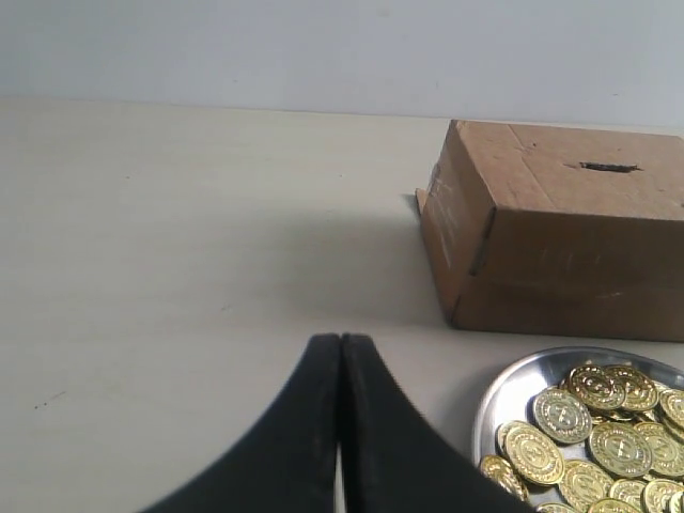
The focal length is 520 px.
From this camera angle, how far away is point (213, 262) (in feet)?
1.363

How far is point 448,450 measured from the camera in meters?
0.074

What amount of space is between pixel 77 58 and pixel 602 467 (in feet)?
2.114

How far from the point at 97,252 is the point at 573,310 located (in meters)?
0.355

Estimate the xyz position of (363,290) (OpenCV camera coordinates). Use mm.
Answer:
(18, 44, 405)

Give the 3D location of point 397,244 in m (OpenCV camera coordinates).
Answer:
(0.050, 0.010, 0.458)

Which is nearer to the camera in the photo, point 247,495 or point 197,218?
point 247,495

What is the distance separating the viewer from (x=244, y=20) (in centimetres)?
60.6

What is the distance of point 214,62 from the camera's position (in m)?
0.630

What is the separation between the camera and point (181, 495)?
0.060 meters

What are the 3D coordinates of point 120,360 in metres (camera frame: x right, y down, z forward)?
(-0.137, 0.080, 0.331)

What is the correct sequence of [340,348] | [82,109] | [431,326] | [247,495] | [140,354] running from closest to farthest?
[247,495] < [340,348] < [140,354] < [431,326] < [82,109]

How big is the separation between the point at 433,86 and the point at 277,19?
210 millimetres

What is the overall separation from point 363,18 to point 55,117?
36.8cm

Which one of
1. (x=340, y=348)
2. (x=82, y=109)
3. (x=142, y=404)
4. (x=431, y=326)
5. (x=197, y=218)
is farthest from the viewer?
(x=82, y=109)

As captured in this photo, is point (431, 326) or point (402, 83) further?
point (402, 83)

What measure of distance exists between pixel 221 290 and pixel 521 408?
0.219 m

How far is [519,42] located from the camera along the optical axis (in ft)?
2.125

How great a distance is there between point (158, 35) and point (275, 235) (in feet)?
1.034

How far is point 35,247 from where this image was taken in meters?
0.412

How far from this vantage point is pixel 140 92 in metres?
0.643

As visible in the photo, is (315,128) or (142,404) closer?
(142,404)

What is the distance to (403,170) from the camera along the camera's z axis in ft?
1.868
